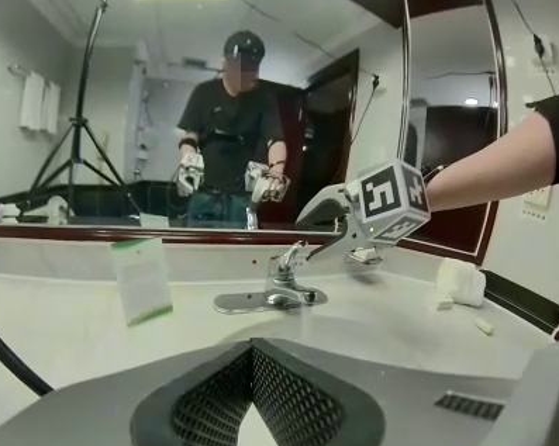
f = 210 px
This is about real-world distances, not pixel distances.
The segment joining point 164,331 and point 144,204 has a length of 212.4cm.
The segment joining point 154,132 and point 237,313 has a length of 218.4cm.
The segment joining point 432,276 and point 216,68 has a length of 225.9cm.
